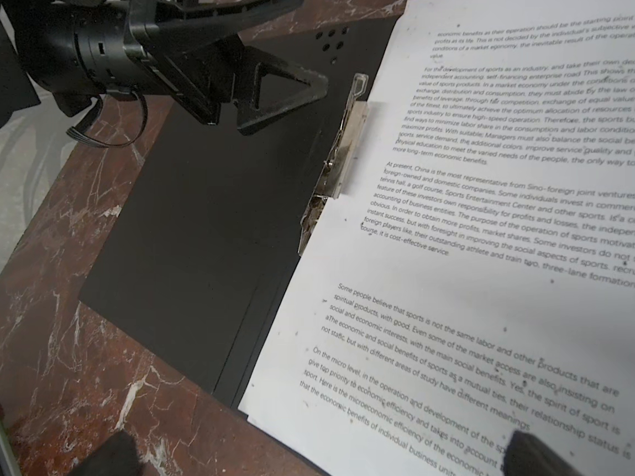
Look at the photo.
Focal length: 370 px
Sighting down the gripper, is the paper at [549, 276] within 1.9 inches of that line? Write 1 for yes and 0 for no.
0

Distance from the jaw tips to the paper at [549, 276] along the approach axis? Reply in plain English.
To be level with the paper at [549, 276], the gripper must still advance 8.7 centimetres.

